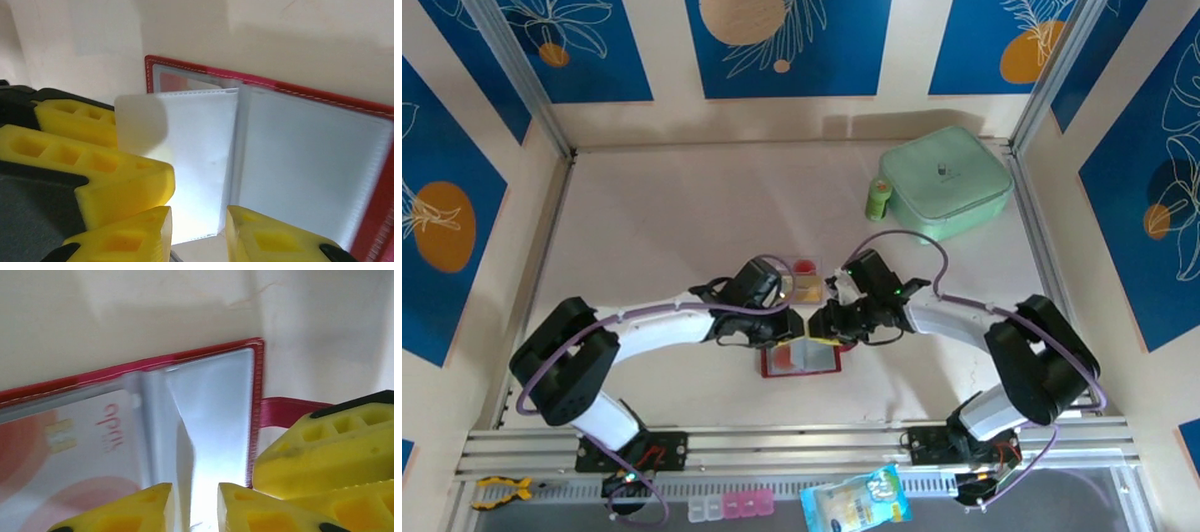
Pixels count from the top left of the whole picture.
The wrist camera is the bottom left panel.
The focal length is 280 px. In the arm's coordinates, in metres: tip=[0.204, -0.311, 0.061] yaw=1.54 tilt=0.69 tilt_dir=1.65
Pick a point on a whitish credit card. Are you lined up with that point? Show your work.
Whitish credit card: pixel (70, 442)
Where the gripper would land if lowered vertically: (143, 452)
Offset right in the image: about -0.028 m
Offset up in the image: about 0.016 m
Image right, in the arm's axes = (cos(yaw), sin(yaw)) = (cos(1.54), sin(1.54)) = (0.031, 1.000)
Image up, in the arm's axes = (-sin(yaw), cos(yaw)) = (-1.000, 0.031)
Move = offset right * image right + offset up * image up = -0.028 * (0.031, 1.000) + 0.016 * (-1.000, 0.031) = (-0.017, -0.028) m
Target = tip + move = (0.204, -0.311) + (-0.017, -0.028) = (0.187, -0.339) m
Length of the move = sqrt((-0.017)^2 + (-0.028)^2) = 0.033 m
Lined up (within 0.02 m)? 0.033 >= 0.02, so no
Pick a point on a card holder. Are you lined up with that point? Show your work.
Card holder: pixel (175, 357)
Where the gripper would land if lowered vertically: (143, 452)
Offset right in the image: about 0.024 m
Offset up in the image: about 0.038 m
Image right, in the arm's axes = (cos(yaw), sin(yaw)) = (cos(1.54), sin(1.54)) = (0.031, 1.000)
Image up, in the arm's axes = (-sin(yaw), cos(yaw)) = (-1.000, 0.031)
Move = offset right * image right + offset up * image up = 0.024 * (0.031, 1.000) + 0.038 * (-1.000, 0.031) = (-0.037, 0.025) m
Target = tip + move = (0.204, -0.311) + (-0.037, 0.025) = (0.167, -0.286) m
Length of the move = sqrt((-0.037)^2 + 0.025^2) = 0.045 m
Lined up (within 0.02 m)? 0.045 >= 0.02, so no
